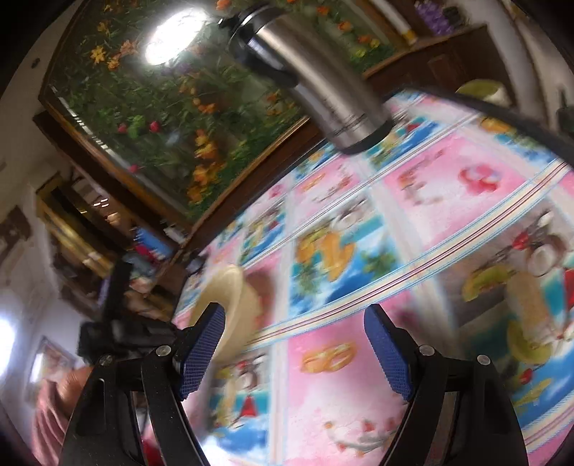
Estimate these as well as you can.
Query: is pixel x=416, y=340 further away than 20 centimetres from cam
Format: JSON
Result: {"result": false}
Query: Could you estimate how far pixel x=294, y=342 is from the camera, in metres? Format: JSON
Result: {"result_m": 0.200}
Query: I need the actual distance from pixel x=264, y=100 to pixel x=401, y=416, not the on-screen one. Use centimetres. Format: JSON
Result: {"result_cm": 129.9}
